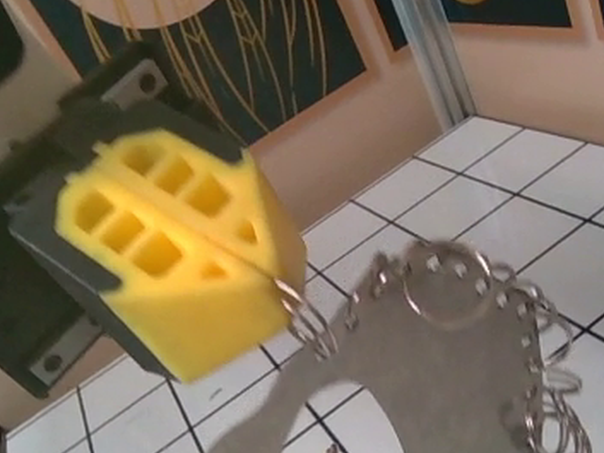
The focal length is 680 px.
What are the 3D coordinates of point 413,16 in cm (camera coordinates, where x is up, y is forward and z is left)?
(26.1, 87.4, -13.9)

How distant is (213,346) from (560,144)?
663mm

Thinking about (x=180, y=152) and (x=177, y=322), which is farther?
(x=180, y=152)

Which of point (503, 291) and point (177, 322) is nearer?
point (177, 322)

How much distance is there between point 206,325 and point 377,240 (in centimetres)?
60.3

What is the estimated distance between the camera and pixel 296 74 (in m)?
0.855

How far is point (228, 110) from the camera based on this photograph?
0.834m

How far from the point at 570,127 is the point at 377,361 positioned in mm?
665

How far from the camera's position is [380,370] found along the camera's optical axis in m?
0.162

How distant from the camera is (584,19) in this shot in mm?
664

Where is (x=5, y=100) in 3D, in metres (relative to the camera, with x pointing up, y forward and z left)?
(0.033, 0.183, 0.077)

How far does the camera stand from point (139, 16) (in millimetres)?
771

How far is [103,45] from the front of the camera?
765 mm

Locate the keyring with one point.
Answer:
(455, 382)

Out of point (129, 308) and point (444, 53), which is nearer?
point (129, 308)

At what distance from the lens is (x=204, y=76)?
2.668 ft

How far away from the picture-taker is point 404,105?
921 mm

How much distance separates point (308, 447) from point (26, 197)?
40.9 cm
